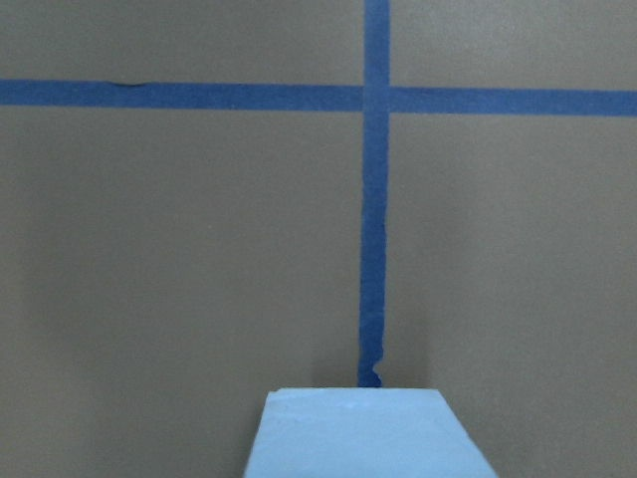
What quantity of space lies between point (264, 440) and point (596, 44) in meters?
0.189

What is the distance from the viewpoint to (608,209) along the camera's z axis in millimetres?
182

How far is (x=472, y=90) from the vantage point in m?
0.181

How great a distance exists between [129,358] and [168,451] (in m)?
0.041

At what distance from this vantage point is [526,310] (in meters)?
0.183

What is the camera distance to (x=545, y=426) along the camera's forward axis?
185mm

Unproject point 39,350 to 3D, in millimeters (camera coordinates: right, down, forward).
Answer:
(-113, 45, 185)

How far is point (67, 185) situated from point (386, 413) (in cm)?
14.8

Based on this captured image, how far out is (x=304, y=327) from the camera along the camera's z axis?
18.4 centimetres

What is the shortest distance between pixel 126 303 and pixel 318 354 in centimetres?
7.9

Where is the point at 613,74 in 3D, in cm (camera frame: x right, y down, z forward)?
(11.6, -6.4, 18.0)

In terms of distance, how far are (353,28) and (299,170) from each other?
0.059m

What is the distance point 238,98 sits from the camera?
18.1 centimetres

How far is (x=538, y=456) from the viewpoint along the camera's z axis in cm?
18.5

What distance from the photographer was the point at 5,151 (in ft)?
0.597

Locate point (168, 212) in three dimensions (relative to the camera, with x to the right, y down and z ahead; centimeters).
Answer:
(-6.0, -1.0, 18.2)

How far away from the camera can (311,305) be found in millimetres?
183

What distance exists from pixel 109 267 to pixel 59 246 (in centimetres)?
2.2
